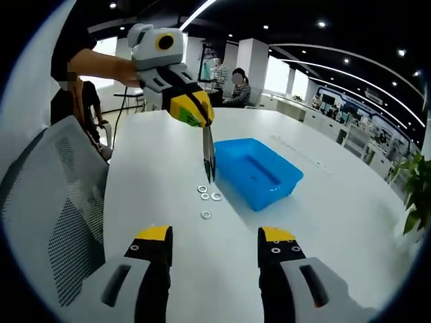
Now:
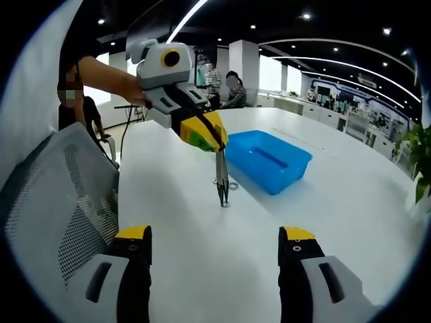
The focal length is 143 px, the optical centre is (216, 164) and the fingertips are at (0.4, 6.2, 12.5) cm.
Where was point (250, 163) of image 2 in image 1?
[239, 174]
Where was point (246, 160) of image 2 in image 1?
[234, 170]
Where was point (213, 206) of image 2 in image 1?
[193, 216]
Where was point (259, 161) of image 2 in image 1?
[248, 173]
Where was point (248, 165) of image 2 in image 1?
[236, 176]
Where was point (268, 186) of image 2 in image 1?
[252, 201]
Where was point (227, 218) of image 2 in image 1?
[206, 230]
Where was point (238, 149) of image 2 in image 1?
[227, 158]
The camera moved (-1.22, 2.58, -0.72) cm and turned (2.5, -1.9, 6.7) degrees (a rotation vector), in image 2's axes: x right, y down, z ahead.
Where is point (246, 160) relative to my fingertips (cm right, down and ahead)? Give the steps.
Same point in image 1: (234, 170)
Lens distortion: small
With the camera's turn undone = (234, 170) rotated by (-2.5, 1.9, -6.7) degrees = (240, 174)
Shift in y = 174 - 160 = 14 px
Pixels from centre = 174 - 164 = 10 px
Depth = (focal length * move down - pixels from centre * move ahead) / shift = (143 * 2.58 - 10 * (-0.72)) / 14 = (368.94 - (-7.2)) / 14 = 376.14 / 14 = 26.9 cm
Right of the camera = (x - centre x) * depth / focal length = (246 - 216) * 26.9 / 143 = 5.6 cm
Down from the camera = (y - centre y) * depth / focal length = (160 - 164) * 26.9 / 143 = -0.8 cm
Offset = (right, down, depth) - fingertips = (5.6, -0.8, 26.9) - (0.4, 6.2, 12.5) = (5.2, -7.0, 14.4) cm
Between the fingers? no
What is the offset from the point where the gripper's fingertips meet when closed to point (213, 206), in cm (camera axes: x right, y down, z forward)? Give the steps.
Same point in image 1: (193, 216)
Lens distortion: too large to triangulate
Depth by eye ≈ 20.8 cm
Right of the camera ≈ -0.5 cm
Down from the camera ≈ 6.3 cm
Offset = (right, down, depth) - fingertips = (-0.5, 6.3, 20.8) - (0.4, 6.2, 12.5) = (-0.9, 0.1, 8.3) cm
Between the fingers? no
